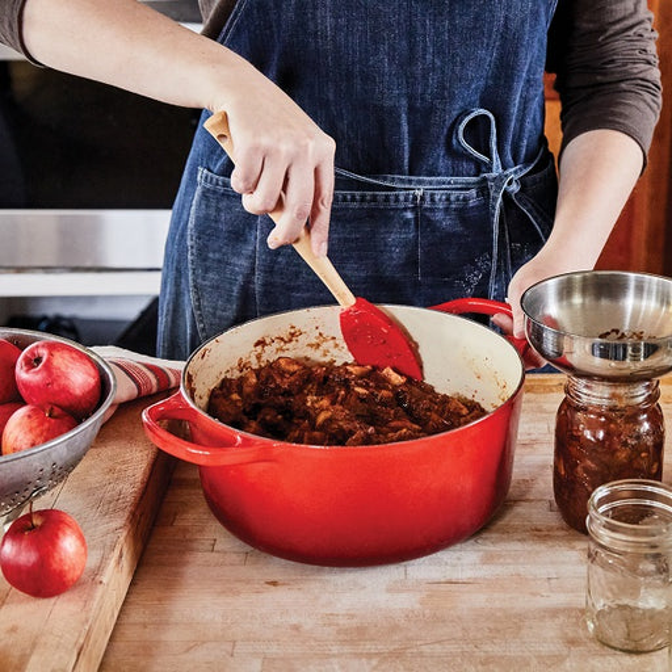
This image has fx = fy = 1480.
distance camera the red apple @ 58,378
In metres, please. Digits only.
1.2
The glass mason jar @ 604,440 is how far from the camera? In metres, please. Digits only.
1.1
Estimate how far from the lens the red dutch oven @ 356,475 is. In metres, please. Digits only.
1.1
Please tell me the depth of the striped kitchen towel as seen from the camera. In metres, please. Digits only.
1.3
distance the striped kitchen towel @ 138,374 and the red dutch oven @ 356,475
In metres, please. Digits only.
0.3
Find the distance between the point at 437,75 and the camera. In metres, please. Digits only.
1.4
